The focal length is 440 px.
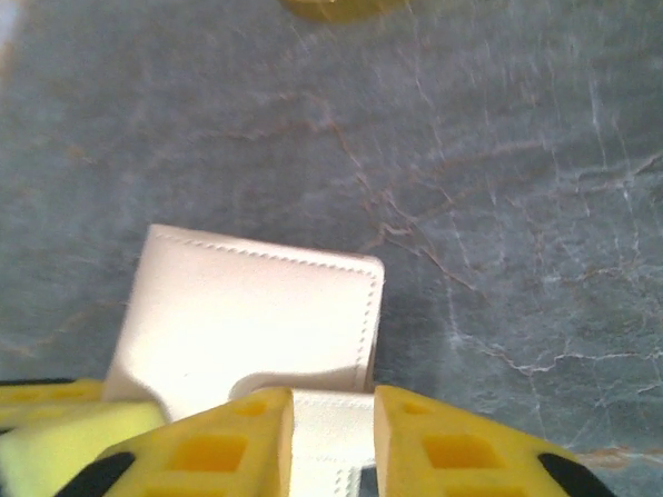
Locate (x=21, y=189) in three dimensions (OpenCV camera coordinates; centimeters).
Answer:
(-25.9, -4.9, 36.0)

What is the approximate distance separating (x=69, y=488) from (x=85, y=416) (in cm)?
6.3

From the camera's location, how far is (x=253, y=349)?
0.410 ft

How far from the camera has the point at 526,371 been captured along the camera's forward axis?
14.7 cm

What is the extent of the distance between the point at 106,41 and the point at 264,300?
323mm

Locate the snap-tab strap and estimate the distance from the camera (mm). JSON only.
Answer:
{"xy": [329, 431], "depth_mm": 125}

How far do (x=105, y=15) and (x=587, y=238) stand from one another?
0.39m

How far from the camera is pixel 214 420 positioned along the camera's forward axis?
0.245ft

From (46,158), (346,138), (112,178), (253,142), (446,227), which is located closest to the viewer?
(446,227)

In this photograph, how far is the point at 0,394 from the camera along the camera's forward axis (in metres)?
0.13

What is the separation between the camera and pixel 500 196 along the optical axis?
0.16 m

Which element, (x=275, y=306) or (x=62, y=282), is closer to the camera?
(x=275, y=306)

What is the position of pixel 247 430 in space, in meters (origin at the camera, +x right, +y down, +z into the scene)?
(-0.014, 0.030, 0.071)

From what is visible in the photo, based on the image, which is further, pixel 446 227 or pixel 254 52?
pixel 254 52

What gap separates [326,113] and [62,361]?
23.1 cm

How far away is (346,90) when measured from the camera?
210mm

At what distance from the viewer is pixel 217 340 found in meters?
0.12

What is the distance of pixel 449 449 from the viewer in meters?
0.07
